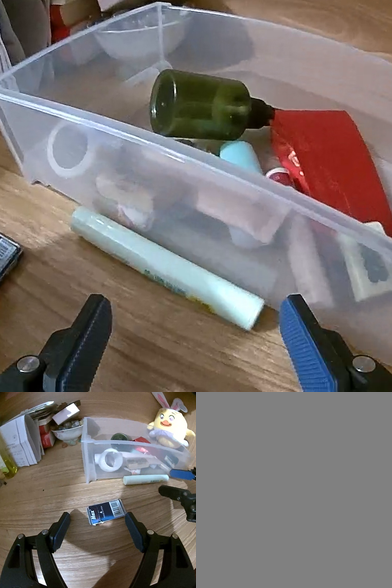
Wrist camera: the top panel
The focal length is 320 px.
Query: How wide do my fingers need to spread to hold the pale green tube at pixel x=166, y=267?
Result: 0.6 in
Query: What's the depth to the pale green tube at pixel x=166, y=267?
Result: 5.6 in
